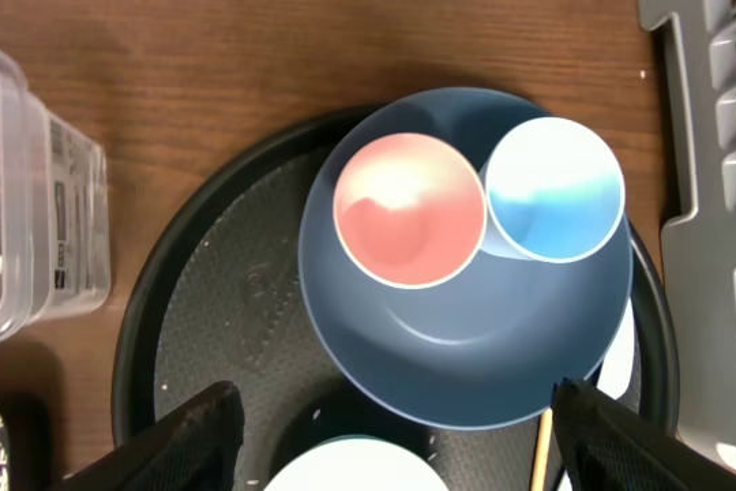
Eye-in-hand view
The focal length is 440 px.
As viewed by the camera, the gripper fingers sit, relative to the round tray at (216, 326), on the right.
Moving the round tray at (216, 326) over to the pink cup requires a horizontal shift in the frame to the right.
